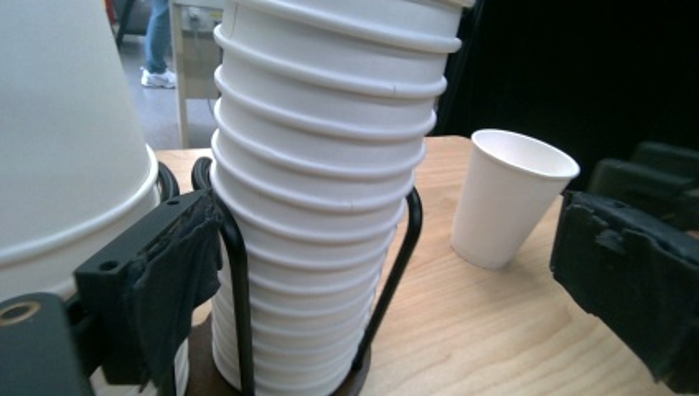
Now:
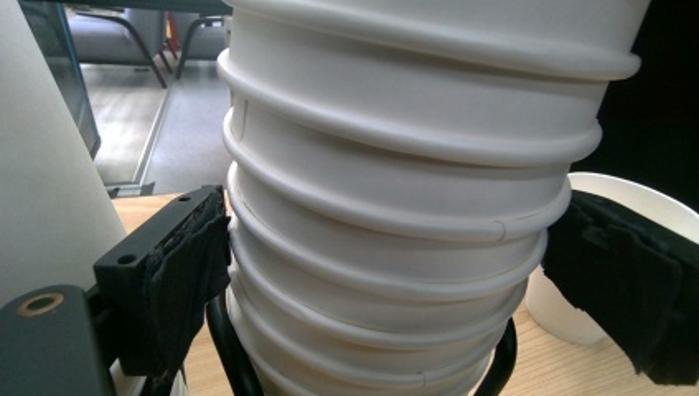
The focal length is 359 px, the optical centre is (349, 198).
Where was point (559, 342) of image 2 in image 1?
[474, 267]
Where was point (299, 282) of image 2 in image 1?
[268, 133]
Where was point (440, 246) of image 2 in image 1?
[356, 100]
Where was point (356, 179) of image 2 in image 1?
[305, 52]
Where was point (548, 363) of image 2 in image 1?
[464, 282]
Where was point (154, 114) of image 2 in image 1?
hidden
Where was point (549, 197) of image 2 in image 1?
[424, 79]
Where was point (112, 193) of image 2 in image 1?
hidden
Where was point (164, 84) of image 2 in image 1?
hidden
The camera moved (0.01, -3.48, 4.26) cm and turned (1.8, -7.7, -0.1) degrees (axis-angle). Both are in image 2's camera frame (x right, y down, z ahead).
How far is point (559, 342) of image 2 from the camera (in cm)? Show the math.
In image 1: (474, 267)
Lens distortion: small
Corrected for the turn = (474, 267) rotated by (-1.8, 7.7, 0.1) degrees = (532, 284)
Parallax in y = 284 - 342 = -58 px
Pixels from centre = 284 - 198 = 86 px
Depth = (focal length × move down - pixels from centre × move ahead) / parallax = (359 × (-3.48) - 86 × 4.26) / (-58) = (-1249.32 - 366.36) / (-58) = -1615.68 / (-58) = 27.9 cm
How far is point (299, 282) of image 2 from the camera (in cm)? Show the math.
In image 1: (268, 133)
Lens distortion: small
Corrected for the turn = (268, 133) rotated by (-1.8, 7.7, 0.1) degrees = (318, 146)
Parallax in y = 146 - 282 = -136 px
Pixels from centre = 146 - 198 = -52 px
Depth = (focal length × move down - pixels from centre × move ahead) / parallax = (359 × (-3.48) - (-52) × 4.26) / (-136) = (-1249.32 - (-221.52)) / (-136) = -1027.8 / (-136) = 7.6 cm
